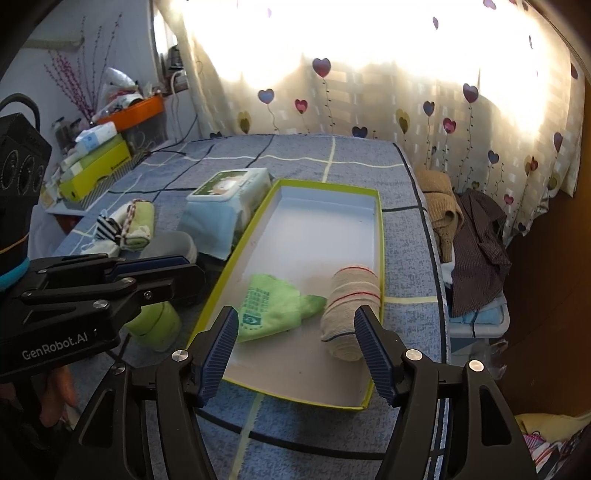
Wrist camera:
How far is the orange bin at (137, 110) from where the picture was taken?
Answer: 54.1cm.
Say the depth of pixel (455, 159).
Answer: 56.7cm.
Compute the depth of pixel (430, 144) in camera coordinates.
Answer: 53.8cm.
